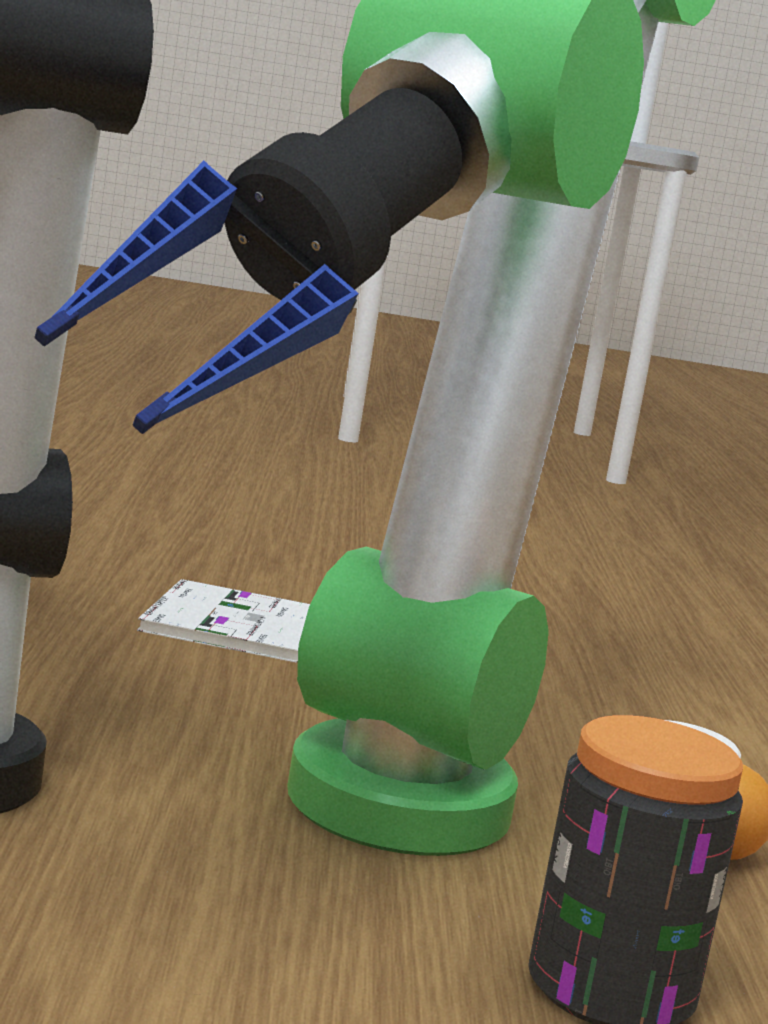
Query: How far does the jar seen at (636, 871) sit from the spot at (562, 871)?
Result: About 4.3 cm
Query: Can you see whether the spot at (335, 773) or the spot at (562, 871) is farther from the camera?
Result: The spot at (335, 773)
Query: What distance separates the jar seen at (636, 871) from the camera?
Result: About 78.2 cm
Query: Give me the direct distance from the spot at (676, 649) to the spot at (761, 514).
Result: About 76.5 cm
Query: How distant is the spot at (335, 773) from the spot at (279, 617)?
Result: About 38.6 cm
